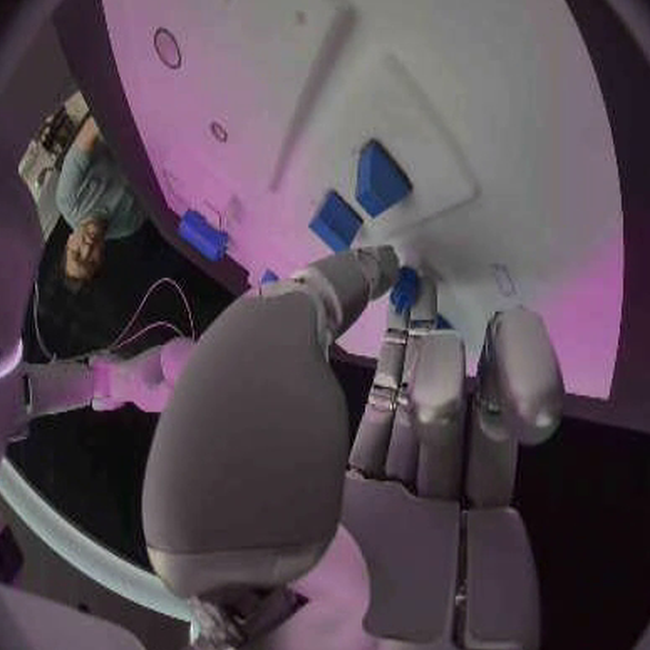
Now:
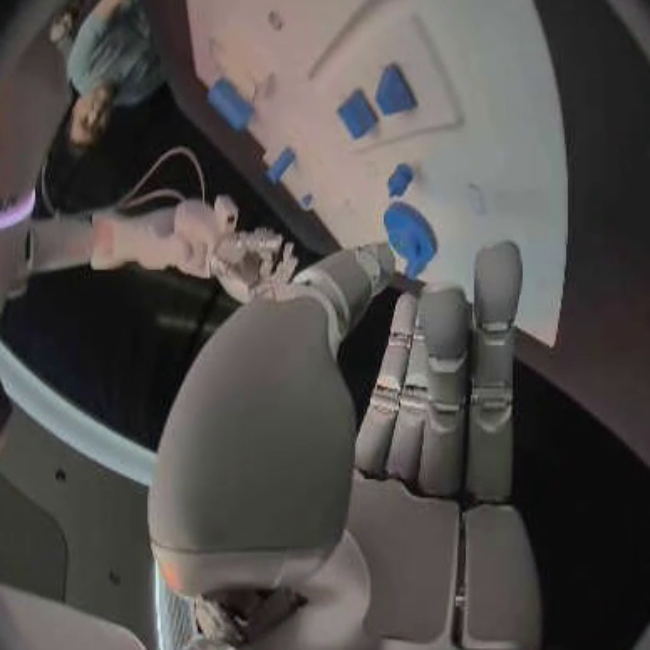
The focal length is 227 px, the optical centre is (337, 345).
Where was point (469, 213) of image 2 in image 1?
[497, 298]
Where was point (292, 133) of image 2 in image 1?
[270, 254]
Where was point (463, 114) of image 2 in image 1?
[479, 182]
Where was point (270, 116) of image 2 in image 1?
[244, 240]
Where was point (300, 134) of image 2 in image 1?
[279, 255]
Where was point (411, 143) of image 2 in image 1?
[411, 237]
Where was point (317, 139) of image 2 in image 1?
[297, 257]
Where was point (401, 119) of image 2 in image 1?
[394, 215]
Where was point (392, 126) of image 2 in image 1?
[384, 227]
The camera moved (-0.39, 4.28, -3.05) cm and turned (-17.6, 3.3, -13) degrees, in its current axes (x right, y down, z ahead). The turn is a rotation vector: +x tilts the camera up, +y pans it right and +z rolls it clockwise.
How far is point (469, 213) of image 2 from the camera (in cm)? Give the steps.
In image 1: (497, 298)
Lens distortion: too large to triangulate
Estimated depth ≈ 13.9 cm
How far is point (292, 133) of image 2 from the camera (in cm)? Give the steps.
In image 1: (270, 254)
Lens distortion: too large to triangulate
Estimated depth ≈ 21.8 cm
